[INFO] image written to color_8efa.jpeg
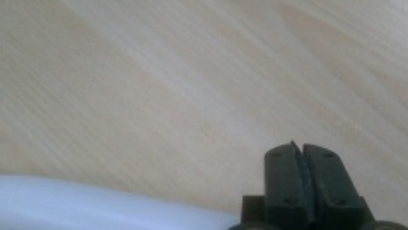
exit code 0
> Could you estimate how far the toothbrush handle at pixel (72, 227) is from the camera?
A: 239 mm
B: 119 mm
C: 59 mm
B
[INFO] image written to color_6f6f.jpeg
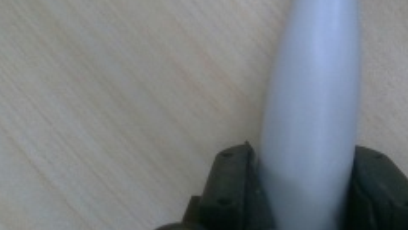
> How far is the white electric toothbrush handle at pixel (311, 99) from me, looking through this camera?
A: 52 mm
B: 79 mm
B
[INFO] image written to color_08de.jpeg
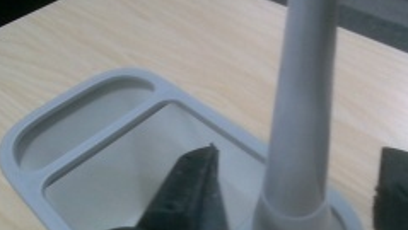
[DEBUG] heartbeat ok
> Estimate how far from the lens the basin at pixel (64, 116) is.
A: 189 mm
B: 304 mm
A
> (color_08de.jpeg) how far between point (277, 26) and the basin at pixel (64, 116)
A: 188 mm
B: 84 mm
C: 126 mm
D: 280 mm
D
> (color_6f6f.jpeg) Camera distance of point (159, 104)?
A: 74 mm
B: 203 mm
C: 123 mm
C
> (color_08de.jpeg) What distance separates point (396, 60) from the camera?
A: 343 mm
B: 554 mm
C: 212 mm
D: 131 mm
A
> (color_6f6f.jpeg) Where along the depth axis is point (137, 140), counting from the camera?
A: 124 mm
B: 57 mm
A
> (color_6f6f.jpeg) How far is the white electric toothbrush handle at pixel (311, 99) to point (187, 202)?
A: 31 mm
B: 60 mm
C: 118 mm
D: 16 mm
B
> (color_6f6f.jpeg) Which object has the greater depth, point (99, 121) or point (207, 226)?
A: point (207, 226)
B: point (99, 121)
B
